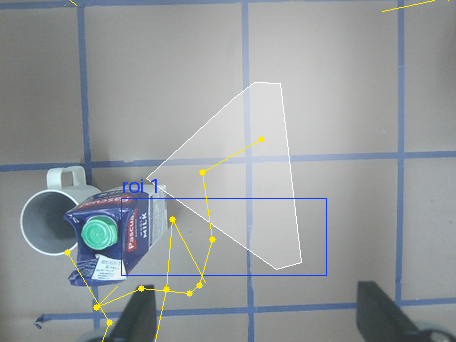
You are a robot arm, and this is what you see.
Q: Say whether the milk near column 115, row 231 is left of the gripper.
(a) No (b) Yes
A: (b)
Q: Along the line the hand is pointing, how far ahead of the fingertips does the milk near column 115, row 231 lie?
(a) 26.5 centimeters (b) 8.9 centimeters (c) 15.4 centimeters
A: (c)
